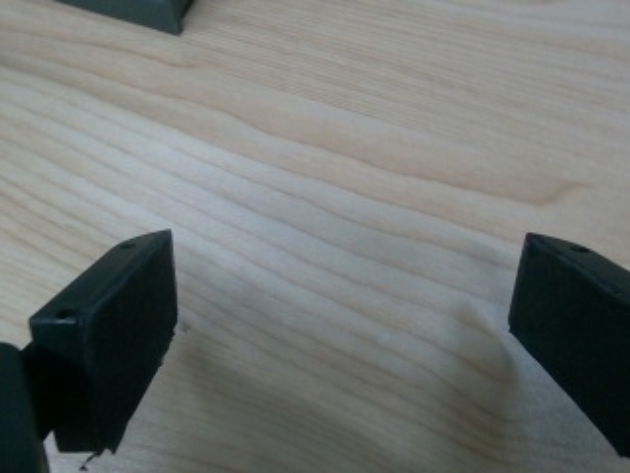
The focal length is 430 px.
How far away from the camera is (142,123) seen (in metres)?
0.149

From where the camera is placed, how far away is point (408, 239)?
0.128 meters

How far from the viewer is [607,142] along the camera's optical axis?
0.479 ft

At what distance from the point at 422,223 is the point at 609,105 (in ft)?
0.284

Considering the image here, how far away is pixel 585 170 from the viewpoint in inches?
5.54

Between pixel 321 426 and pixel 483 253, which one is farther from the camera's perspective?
pixel 483 253

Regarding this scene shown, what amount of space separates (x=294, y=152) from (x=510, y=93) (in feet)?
0.270

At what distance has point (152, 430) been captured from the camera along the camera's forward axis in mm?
104

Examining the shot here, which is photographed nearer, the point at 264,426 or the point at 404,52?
the point at 264,426

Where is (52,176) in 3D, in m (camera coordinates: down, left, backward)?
(-0.020, 0.087, -0.138)

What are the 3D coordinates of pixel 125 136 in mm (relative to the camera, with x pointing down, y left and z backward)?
(-35, 66, -146)

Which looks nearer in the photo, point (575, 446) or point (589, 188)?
point (575, 446)

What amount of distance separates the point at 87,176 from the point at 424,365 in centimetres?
11.9

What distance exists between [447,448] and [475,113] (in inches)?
4.28

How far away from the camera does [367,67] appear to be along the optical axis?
162 mm

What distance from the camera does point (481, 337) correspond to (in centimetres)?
11.5

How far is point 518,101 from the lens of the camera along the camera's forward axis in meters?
0.155
